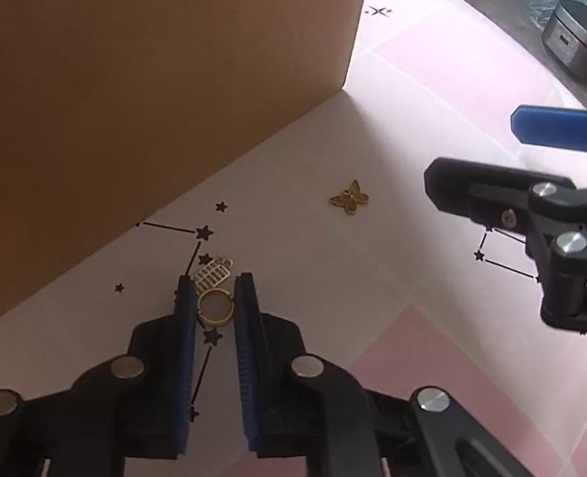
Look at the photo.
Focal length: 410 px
Question: In this image, which is closer: the point at (x=31, y=115) or the point at (x=313, y=255)?
Answer: The point at (x=31, y=115), it seems.

Question: In this image, which is closer: the point at (x=442, y=162) or the point at (x=358, y=243)?
Answer: The point at (x=442, y=162), it seems.

Question: In this image, which is closer: the point at (x=503, y=134) or the point at (x=505, y=339)?
Answer: The point at (x=505, y=339), it seems.

Question: Compute the depth of the point at (x=273, y=465) in camera coordinates. In millimetres, please.
Answer: Looks like 107 millimeters.

Question: Not the pixel distance, the real one: how far is the point at (x=442, y=162) from the point at (x=273, y=465) in millimetres?
Answer: It's about 104 millimeters.

